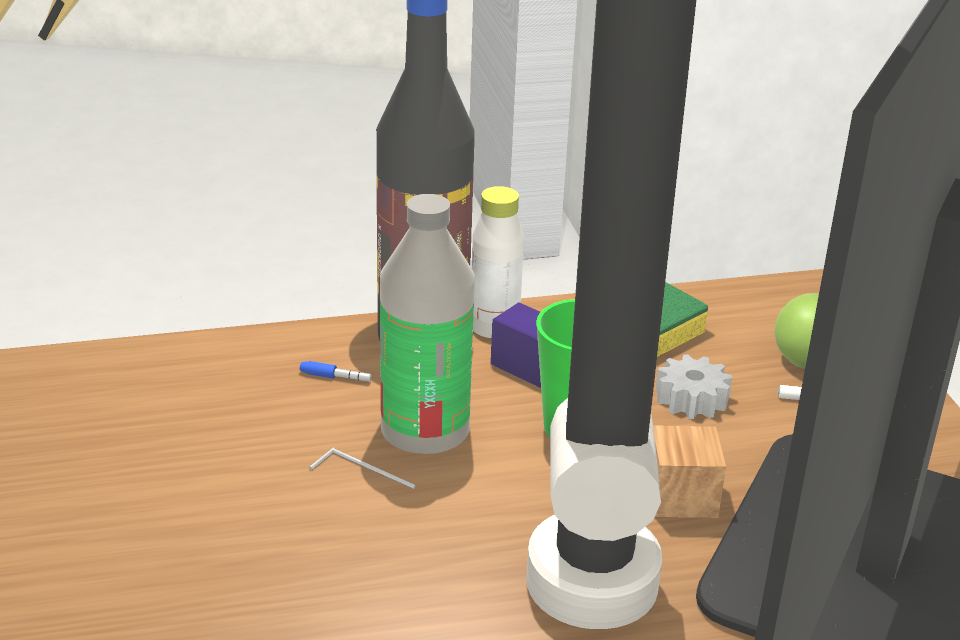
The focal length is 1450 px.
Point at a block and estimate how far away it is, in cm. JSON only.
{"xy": [689, 471], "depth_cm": 100.3}
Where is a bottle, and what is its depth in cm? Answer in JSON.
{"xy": [496, 257], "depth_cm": 117.0}
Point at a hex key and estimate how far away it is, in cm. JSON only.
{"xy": [362, 464], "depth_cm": 106.1}
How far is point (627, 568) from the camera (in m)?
0.927
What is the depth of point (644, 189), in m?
0.776
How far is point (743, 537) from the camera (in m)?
0.994
